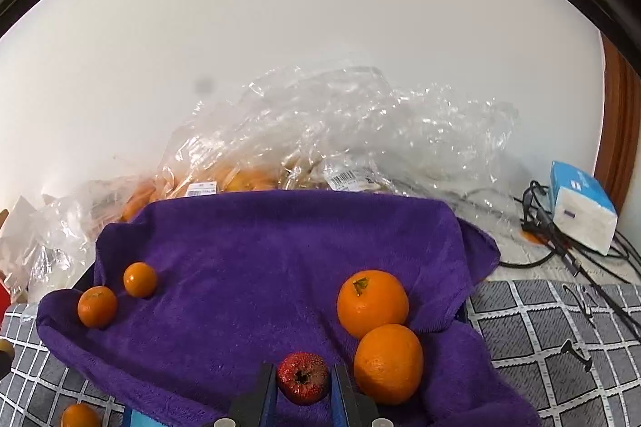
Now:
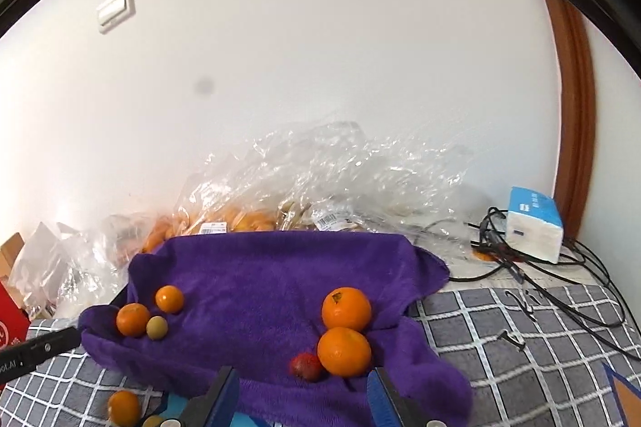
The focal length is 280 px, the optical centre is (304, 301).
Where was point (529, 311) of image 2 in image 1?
[588, 314]
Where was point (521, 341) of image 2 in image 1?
[587, 356]
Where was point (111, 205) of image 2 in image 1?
[95, 170]
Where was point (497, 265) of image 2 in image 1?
[549, 250]
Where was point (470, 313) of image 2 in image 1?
[529, 314]
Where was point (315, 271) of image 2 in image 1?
[328, 243]
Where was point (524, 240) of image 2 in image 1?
[575, 224]
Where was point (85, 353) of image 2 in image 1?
[47, 348]
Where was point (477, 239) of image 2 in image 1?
[522, 216]
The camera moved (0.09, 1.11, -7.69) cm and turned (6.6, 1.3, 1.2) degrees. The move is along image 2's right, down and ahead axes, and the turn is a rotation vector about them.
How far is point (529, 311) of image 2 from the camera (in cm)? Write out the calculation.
Match in image 1: (588, 314)
Lens distortion: too large to triangulate
Estimated depth ≈ 22.2 cm
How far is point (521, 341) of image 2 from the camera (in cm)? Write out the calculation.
Match in image 1: (587, 356)
Lens distortion: too large to triangulate
Estimated depth ≈ 18.9 cm
